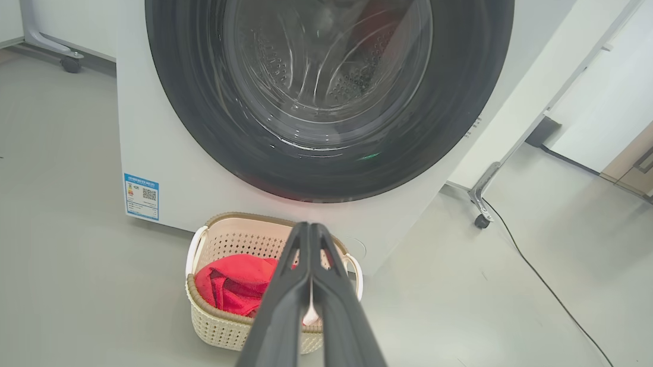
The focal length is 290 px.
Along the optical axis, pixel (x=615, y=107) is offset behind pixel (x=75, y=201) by 84 inches.
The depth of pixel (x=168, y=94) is 16 inches.
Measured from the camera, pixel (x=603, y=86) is 103 inches away.
